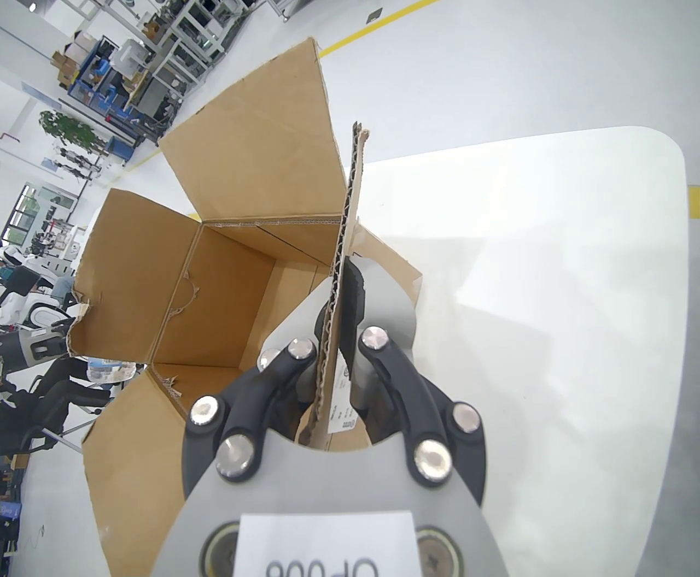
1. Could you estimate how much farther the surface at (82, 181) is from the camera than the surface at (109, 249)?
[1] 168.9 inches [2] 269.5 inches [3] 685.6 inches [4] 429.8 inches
1
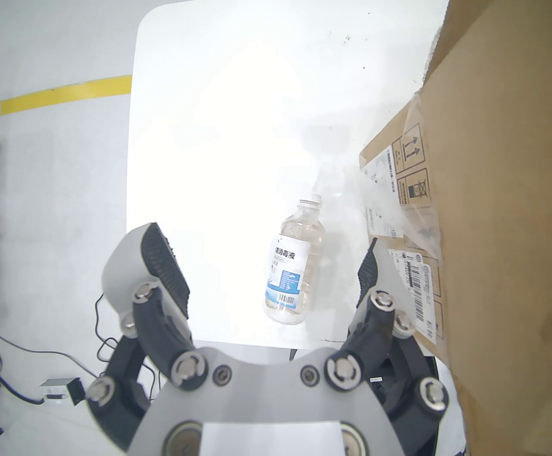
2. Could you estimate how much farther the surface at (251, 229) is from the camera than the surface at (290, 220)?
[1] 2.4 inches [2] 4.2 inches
1
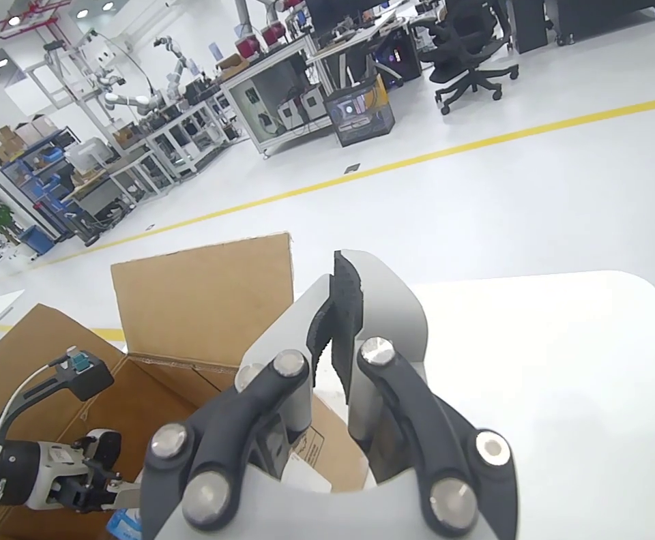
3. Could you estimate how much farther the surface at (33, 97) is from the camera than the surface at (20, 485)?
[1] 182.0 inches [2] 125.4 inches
1
